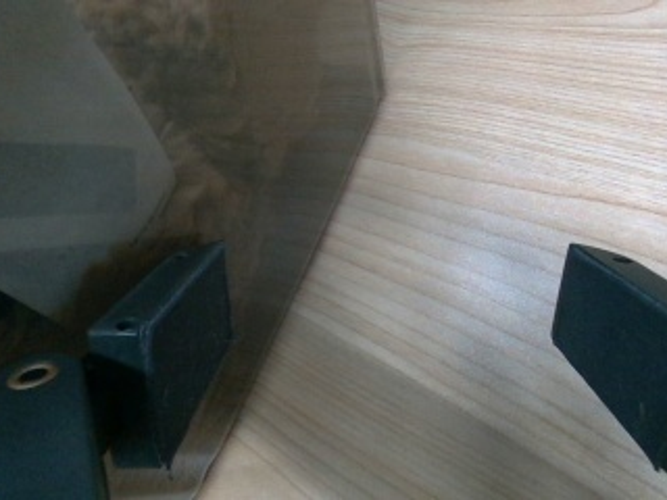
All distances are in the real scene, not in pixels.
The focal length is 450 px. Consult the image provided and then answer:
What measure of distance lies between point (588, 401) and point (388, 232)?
7.7cm

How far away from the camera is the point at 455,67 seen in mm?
185

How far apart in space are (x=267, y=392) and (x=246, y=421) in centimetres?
1.0

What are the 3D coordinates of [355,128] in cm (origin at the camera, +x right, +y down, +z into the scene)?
(0.8, -4.6, 17.1)

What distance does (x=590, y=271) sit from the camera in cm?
8.6

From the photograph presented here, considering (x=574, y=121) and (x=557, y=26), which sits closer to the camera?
(x=574, y=121)

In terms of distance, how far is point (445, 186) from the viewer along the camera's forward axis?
158 mm

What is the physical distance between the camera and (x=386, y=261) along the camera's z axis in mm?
151

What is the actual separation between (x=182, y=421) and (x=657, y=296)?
0.080 metres

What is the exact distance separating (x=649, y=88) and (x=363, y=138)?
3.99 inches

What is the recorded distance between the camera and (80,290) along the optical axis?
0.078 metres

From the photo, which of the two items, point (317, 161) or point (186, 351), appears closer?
point (186, 351)

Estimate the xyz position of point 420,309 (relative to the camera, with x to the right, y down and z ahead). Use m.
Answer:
(0.027, 0.018, 0.139)

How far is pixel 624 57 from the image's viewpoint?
162 millimetres

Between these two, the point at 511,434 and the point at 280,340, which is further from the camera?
the point at 280,340

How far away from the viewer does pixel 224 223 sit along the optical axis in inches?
4.10

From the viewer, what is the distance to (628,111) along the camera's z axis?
0.150 meters

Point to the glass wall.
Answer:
(269,157)
